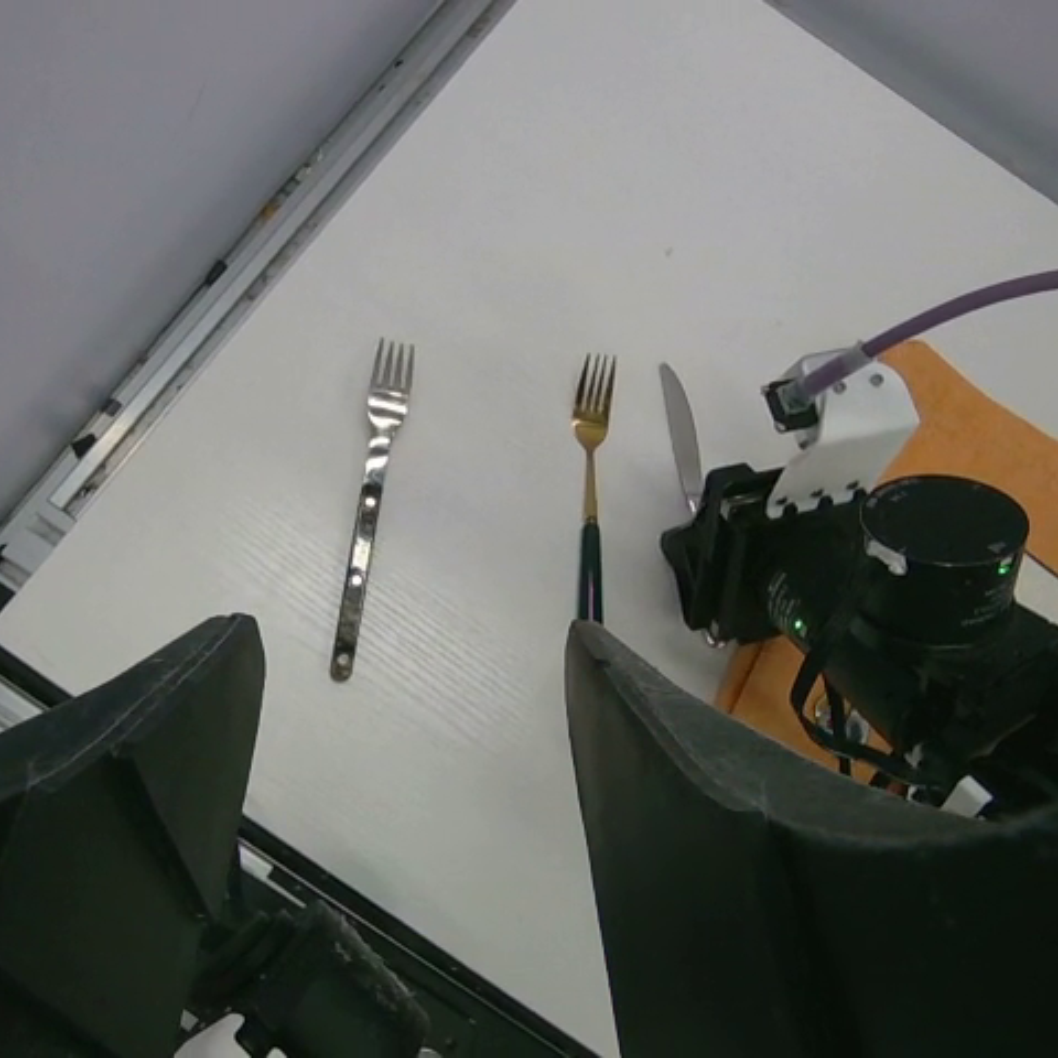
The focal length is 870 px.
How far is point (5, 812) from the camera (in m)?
0.066
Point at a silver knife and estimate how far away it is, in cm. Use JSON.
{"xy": [679, 413], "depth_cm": 56.5}
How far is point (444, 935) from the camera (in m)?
0.467
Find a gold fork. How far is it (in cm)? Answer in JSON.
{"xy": [596, 380], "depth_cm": 56.0}
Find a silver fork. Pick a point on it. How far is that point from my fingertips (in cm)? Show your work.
Where the fingertips would meet: pixel (410, 631), depth ≈ 15.0 cm
Silver fork: pixel (391, 384), depth ≈ 53.2 cm
Forward = object depth - fingertip depth = 53.2 - 15.0 = 38.2 cm
Right of the fingertips ≈ -2.4 cm
Down from the fingertips ≈ -11.0 cm
Total distance = sqrt(forward^2 + right^2 + down^2) = sqrt(38.2^2 + (-2.4)^2 + (-11.0)^2) = 39.8 cm
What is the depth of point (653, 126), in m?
0.617
